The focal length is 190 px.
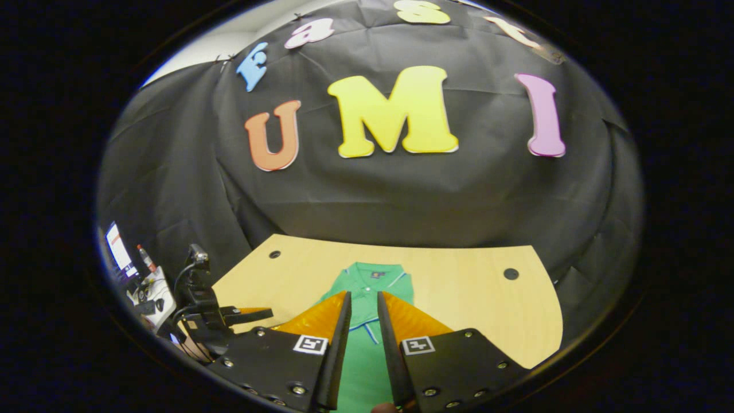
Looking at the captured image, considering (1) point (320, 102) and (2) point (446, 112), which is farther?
(1) point (320, 102)

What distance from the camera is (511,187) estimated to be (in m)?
0.419

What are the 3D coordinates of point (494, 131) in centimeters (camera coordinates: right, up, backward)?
(34.4, 25.1, -37.0)

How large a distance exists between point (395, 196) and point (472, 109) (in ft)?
1.265

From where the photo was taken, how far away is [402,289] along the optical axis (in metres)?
0.446

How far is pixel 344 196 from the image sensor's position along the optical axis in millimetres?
628

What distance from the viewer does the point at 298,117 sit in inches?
21.65

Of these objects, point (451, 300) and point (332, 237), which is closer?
point (451, 300)

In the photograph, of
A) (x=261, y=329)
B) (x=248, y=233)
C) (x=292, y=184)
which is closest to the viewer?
(x=261, y=329)

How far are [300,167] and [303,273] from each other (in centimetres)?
42.7

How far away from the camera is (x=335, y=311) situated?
109 mm

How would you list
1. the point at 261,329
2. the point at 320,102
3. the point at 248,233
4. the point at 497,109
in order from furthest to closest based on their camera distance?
the point at 248,233
the point at 320,102
the point at 497,109
the point at 261,329

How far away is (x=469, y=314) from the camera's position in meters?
0.323

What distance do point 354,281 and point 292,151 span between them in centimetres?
55.1

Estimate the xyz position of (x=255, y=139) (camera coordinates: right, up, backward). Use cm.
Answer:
(-48.9, 35.7, -62.8)

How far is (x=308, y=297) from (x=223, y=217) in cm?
68.6

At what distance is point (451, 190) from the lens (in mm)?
494

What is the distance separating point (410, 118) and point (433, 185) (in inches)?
9.14

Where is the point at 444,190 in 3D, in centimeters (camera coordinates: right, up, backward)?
(22.3, 7.0, -50.3)

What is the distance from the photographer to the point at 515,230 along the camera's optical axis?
481 mm

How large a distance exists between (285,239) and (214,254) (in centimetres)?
44.5

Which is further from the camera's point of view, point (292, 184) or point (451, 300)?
point (292, 184)

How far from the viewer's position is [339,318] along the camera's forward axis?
9.9 centimetres
